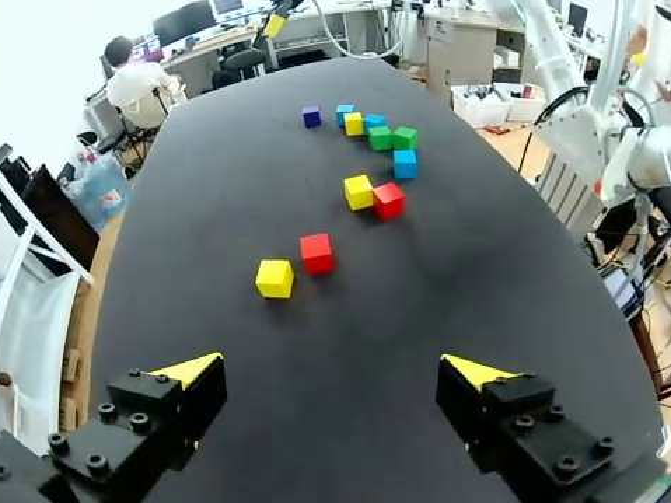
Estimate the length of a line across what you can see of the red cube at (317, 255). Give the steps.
True size ≈ 4.1 cm
Edges: (313, 236), (321, 273)
Size in the image = sqrt((321 - 313)^2 + (273 - 236)^2) = 38 px
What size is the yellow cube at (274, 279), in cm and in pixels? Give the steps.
True size ≈ 3.9 cm
Edges: (274, 261), (274, 297)
Size in the image = 297 - 261 = 36 px
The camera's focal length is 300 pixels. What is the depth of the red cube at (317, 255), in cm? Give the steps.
Depth = focal length * true size / size in the image = 300 * 4.1 / 38 = 32.4 cm
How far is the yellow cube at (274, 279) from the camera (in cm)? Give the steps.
Depth = focal length * true size / size in the image = 300 * 3.9 / 36 = 32.5 cm
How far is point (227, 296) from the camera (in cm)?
32.7
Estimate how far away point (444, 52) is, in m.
1.668
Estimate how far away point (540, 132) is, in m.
0.549
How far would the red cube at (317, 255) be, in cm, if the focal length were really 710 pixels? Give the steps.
Depth = focal length * true size / size in the image = 710 * 4.1 / 38 = 76.6 cm
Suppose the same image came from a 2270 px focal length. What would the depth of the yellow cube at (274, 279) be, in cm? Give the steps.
Depth = focal length * true size / size in the image = 2270 * 3.9 / 36 = 245.9 cm
